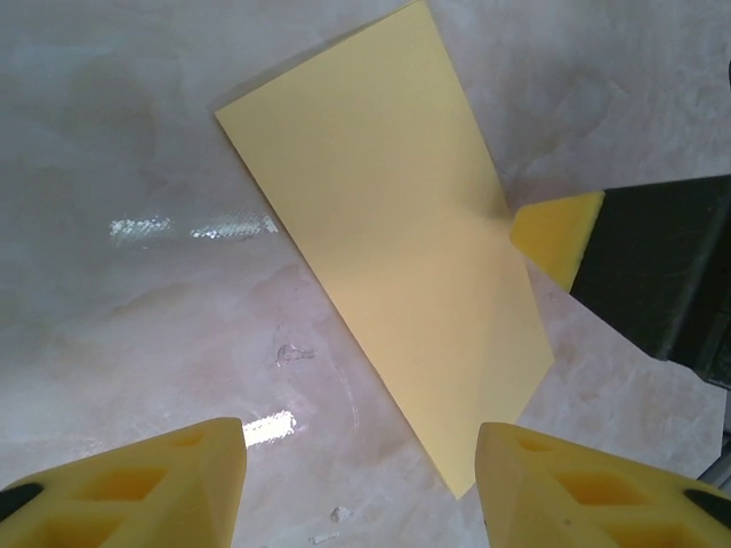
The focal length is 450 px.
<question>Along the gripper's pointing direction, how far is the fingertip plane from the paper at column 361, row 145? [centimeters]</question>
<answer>10 cm ahead.</answer>
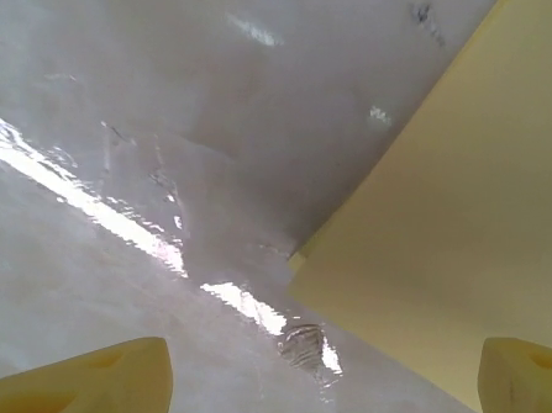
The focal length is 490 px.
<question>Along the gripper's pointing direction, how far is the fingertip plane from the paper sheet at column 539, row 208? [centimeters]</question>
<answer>5 cm ahead.</answer>
